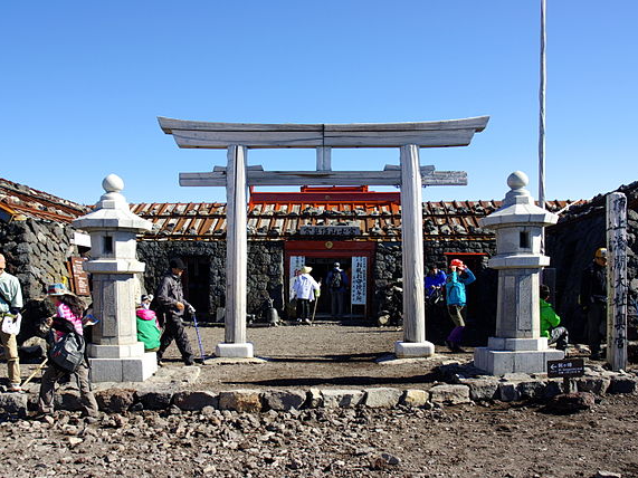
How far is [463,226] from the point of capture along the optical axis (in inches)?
683

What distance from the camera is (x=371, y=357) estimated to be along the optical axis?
9819mm

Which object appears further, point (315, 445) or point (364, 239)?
point (364, 239)

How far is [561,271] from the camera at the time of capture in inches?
556

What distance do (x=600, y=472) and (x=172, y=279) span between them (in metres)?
6.09

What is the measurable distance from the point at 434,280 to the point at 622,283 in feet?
23.2

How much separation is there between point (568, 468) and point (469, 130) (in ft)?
20.5

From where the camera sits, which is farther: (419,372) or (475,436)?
(419,372)

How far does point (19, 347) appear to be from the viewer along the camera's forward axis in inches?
365

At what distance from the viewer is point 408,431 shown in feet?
18.7

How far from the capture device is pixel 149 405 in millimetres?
6436

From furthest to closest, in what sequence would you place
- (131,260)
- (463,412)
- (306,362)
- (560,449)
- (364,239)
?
(364,239), (306,362), (131,260), (463,412), (560,449)

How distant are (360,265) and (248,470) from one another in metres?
12.5

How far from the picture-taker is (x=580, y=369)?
6.49 metres

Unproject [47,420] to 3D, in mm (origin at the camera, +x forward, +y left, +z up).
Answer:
(6012, 2855, -1909)

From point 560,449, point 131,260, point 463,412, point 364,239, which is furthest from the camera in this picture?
point 364,239

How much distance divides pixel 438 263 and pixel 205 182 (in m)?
8.93

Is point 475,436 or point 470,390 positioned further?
point 470,390

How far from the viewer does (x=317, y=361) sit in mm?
9336

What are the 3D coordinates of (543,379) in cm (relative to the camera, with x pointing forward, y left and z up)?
(687, -268, -167)

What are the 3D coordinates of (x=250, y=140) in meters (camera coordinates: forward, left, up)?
(9.63, 1.14, 1.66)

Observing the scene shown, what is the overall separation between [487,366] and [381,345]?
4.27 m

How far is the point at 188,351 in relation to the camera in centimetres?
843
